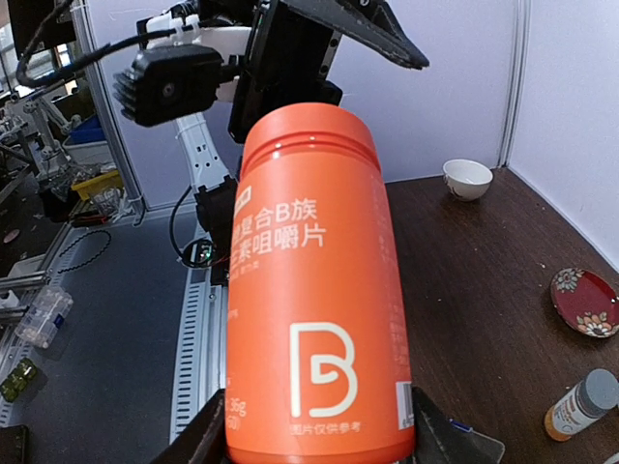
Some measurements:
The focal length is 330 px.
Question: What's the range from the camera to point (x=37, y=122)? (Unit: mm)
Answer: About 892 mm.

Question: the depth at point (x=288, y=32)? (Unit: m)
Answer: Roughly 0.156 m.

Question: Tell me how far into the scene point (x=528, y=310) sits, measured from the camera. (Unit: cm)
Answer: Looks like 44.6 cm.

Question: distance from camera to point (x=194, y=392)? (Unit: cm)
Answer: Roughly 39.2 cm from the viewpoint.

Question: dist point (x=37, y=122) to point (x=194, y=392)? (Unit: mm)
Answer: approx 1202 mm

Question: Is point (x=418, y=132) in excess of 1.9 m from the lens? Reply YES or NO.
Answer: NO.

